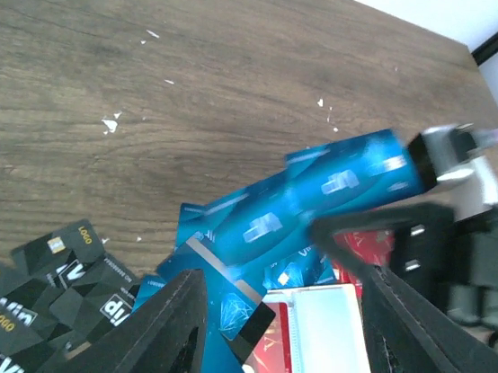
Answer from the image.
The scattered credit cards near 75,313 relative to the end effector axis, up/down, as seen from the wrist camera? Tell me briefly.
13.7 cm down.

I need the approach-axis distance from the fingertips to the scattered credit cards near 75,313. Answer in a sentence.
The scattered credit cards near 75,313 are 11.2 cm ahead.

